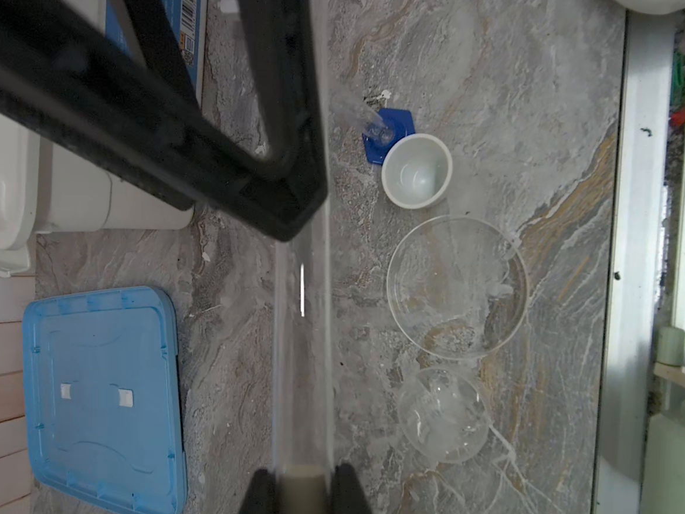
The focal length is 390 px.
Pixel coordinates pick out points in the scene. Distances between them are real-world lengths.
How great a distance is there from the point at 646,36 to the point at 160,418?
1.634ft

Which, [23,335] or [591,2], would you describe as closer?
[591,2]

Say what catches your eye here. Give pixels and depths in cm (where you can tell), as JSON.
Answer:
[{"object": "clear round glass dish", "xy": [458, 286]}, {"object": "small white bowl", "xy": [417, 169], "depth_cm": 29.3}, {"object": "smaller clear round vessel", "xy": [441, 413]}, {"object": "slim clear test tube", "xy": [299, 340]}]

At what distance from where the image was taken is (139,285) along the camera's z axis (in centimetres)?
44.3

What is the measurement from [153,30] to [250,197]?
0.206ft

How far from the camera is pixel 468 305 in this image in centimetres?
28.1

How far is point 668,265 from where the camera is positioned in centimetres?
25.2

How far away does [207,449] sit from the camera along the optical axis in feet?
1.283

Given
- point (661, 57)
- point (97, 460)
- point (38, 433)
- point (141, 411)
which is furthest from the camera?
point (38, 433)

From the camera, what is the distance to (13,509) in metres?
0.545

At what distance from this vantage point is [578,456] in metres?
0.252

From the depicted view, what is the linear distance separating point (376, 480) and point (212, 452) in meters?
0.180

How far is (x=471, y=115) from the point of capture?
283mm

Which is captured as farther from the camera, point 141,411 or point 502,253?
point 141,411

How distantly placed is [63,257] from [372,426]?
19.27 inches

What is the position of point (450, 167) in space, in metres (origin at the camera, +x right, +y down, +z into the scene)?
(0.065, -0.051, 0.252)

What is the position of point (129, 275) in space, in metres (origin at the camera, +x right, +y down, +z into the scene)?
(-0.260, 0.021, 0.453)

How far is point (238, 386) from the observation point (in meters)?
0.373
